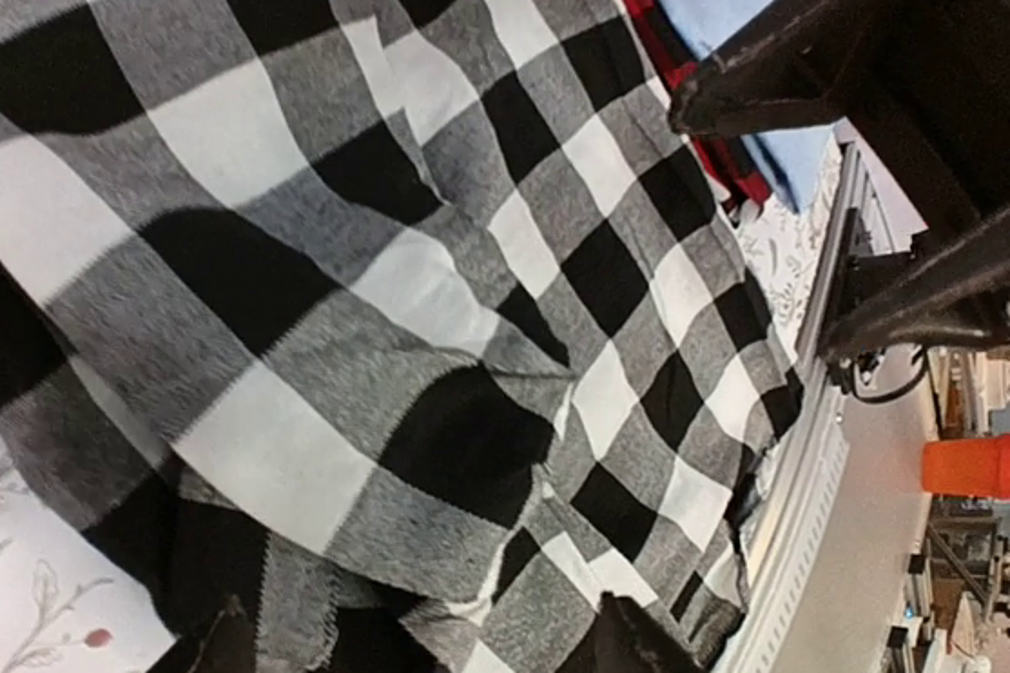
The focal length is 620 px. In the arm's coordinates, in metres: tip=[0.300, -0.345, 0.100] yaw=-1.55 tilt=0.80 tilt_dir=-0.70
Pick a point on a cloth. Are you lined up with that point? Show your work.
Cloth: pixel (354, 260)
Going straight down, the gripper lands at: (298, 556)
Gap right in the image ≈ 0.017 m
Gap up in the image ≈ 0.074 m
Image right, in the arm's axes = (cos(yaw), sin(yaw)) = (cos(-1.55), sin(-1.55)) = (0.021, -1.000)
Image up, in the arm's axes = (-sin(yaw), cos(yaw)) = (1.000, 0.021)
Move = gap right · image right + gap up · image up = 0.017 · (0.021, -1.000) + 0.074 · (1.000, 0.021) = (0.074, -0.015) m
New position = tip + move = (0.300, -0.345) + (0.074, -0.015) = (0.374, -0.360) m
Length of the move = √(0.074² + (-0.015)²) = 0.076 m
Lined up (within 0.02 m)? 0.076 ≥ 0.02, so no
